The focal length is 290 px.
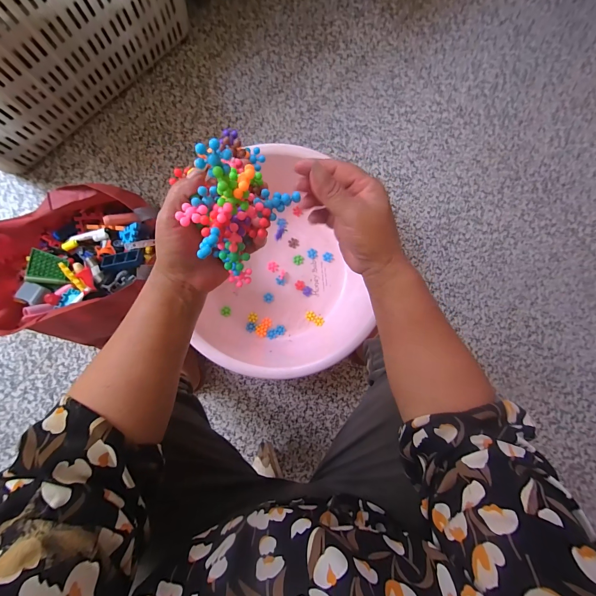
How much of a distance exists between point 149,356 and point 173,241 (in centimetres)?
11.0

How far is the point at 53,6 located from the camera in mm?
502

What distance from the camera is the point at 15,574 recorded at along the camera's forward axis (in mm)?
174

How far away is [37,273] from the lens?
54.2cm

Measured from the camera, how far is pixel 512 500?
206 millimetres

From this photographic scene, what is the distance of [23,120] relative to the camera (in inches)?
24.08

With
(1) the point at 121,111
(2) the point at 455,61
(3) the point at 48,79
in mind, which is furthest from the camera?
(2) the point at 455,61

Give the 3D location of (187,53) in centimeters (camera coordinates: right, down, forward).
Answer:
(-30.1, -66.7, 78.2)

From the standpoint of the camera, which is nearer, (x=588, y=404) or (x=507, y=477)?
(x=507, y=477)

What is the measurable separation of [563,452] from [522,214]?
0.702 meters

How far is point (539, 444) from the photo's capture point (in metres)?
0.823

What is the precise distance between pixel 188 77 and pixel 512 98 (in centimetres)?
96.8

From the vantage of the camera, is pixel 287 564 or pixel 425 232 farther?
pixel 425 232

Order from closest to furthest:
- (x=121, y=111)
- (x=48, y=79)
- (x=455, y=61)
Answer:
(x=48, y=79), (x=121, y=111), (x=455, y=61)

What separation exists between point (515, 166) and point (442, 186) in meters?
0.251

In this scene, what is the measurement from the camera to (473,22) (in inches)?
34.45

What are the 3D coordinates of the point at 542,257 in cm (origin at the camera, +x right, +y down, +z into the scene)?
(73.6, -12.3, 86.2)

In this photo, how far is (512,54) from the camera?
2.942ft

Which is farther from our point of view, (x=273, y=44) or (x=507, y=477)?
(x=273, y=44)

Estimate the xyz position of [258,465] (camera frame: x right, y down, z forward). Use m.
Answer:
(-0.093, 0.398, 0.681)

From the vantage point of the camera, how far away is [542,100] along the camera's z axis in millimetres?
893

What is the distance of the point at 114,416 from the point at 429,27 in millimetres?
1229

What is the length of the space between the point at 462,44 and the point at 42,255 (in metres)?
1.239
